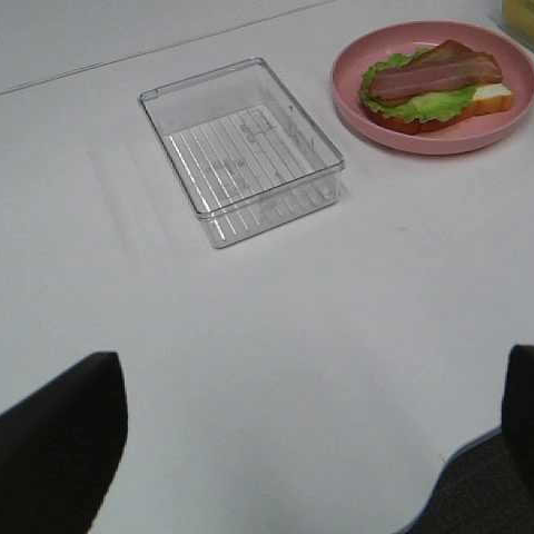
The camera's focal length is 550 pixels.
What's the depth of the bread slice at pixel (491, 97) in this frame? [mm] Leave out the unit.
546
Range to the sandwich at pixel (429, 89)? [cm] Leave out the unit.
54.6
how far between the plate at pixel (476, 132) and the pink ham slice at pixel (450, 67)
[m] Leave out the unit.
0.075
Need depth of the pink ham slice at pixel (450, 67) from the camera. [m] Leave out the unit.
0.558
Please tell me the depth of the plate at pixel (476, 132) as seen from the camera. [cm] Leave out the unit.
54.1
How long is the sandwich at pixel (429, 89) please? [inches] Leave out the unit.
5.8
